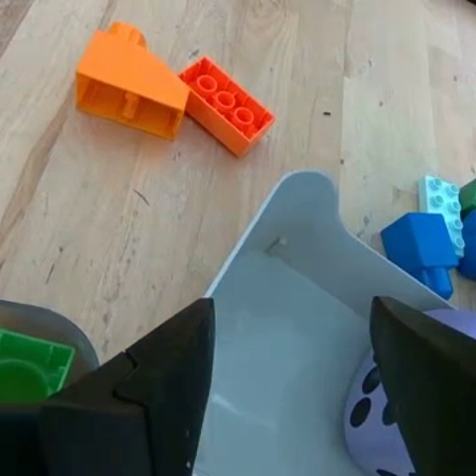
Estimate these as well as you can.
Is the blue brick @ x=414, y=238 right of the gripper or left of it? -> Right
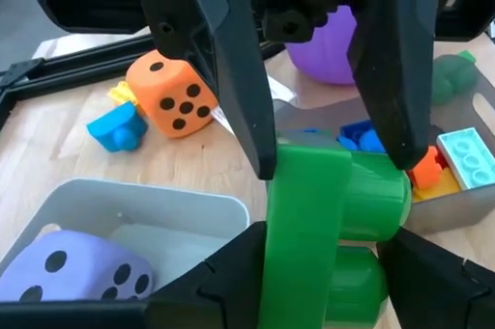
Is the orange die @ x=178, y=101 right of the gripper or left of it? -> Left
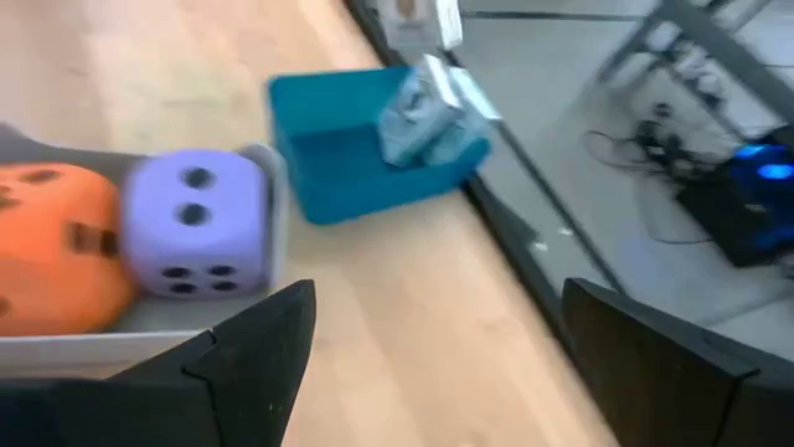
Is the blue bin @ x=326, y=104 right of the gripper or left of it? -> Left
